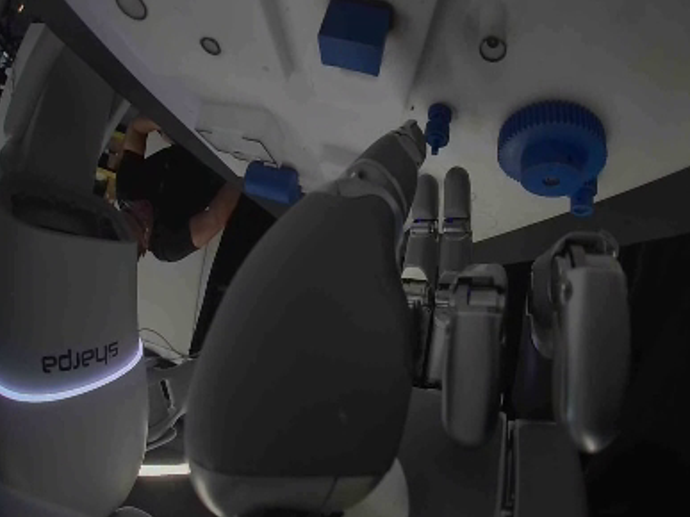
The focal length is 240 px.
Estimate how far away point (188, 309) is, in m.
1.427
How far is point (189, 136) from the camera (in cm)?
24.1
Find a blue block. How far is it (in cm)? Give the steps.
Location: (352, 36)
Edges: (346, 69), (360, 1)
Apparent size = sqrt((360 - 346)^2 + (69 - 1)^2) = 69 px
True size ≈ 2.0 cm
Depth = focal length * true size / apparent size = 240 * 2.0 / 69 = 7.0 cm
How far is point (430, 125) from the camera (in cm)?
11.2
